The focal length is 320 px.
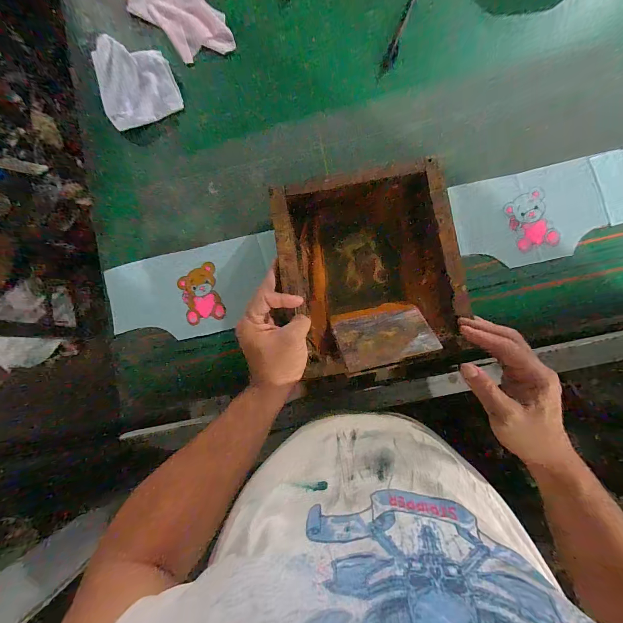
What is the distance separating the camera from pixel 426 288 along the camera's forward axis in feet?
1.41

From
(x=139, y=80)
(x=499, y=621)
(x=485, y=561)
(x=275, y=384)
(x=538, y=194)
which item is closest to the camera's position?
(x=499, y=621)

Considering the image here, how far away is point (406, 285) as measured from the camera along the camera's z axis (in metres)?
0.44

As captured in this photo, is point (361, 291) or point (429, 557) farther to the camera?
point (361, 291)

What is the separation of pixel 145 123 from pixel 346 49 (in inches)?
13.49

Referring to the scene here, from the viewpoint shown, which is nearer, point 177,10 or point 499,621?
point 499,621

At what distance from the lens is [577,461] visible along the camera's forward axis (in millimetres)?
315

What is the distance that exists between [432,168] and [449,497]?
1.256 ft

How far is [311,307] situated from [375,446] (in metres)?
0.20

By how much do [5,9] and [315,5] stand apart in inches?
17.70

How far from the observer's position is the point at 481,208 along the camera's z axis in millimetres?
462

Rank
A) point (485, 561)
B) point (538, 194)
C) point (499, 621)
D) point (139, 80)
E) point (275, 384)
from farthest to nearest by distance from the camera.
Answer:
point (139, 80)
point (538, 194)
point (275, 384)
point (485, 561)
point (499, 621)

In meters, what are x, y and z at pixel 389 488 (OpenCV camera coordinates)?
(0.068, 0.155, 0.276)

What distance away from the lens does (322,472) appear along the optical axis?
0.30 m

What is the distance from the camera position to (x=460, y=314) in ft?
1.32

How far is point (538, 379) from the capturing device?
1.027 ft

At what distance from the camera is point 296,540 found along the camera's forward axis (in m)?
0.25

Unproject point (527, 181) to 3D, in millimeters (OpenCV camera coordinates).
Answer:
(315, -190, 461)

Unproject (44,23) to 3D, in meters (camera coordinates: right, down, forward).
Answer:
(-0.416, -0.449, 0.493)

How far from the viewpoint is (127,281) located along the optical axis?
48.2cm

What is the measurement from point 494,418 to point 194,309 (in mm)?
412

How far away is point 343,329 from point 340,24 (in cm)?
49.1
